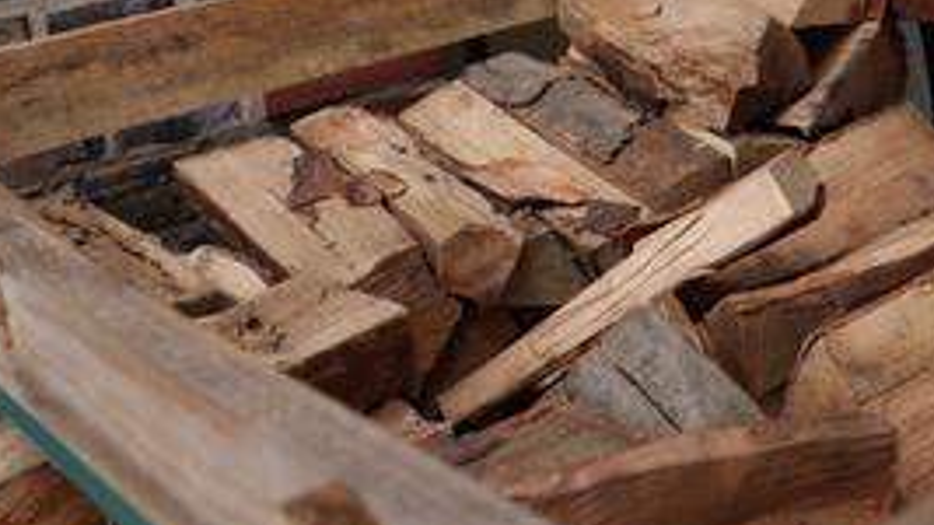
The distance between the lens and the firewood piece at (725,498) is 145 cm.
